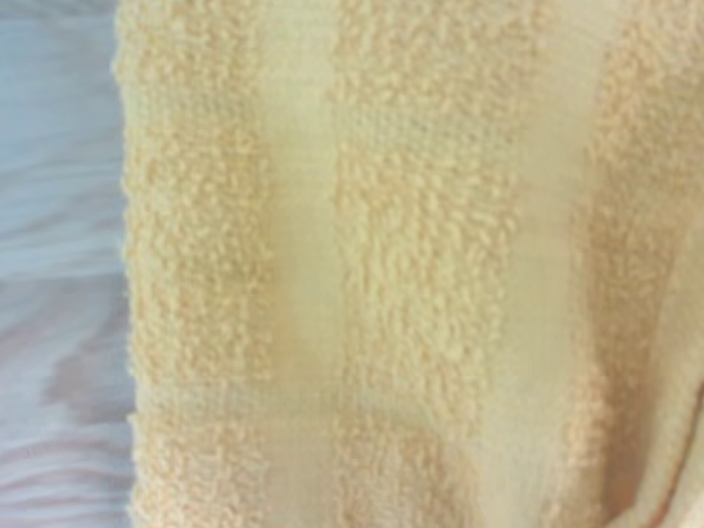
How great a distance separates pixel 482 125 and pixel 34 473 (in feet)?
0.378

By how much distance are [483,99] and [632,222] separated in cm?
3.8

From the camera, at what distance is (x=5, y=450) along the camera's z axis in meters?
0.162

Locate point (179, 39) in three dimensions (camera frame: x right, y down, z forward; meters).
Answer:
(-0.032, -0.042, 0.147)

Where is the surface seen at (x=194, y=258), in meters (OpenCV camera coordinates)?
(-0.031, -0.001, 0.150)

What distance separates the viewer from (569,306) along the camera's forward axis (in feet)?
0.482

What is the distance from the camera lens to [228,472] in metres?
0.153

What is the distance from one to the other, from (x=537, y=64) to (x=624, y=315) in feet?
0.166

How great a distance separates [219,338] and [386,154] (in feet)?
0.159

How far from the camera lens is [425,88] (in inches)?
5.67

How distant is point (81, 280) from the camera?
0.160 m

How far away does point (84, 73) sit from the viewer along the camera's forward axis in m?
0.157

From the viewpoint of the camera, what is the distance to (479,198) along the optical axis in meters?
0.144

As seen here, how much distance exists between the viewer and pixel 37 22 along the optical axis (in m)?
0.158

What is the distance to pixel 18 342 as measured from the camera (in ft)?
0.529

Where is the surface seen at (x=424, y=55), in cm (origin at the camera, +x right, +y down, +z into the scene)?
(1.3, -3.9, 14.4)

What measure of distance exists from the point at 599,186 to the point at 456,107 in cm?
3.2

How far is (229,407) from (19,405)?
4.6cm
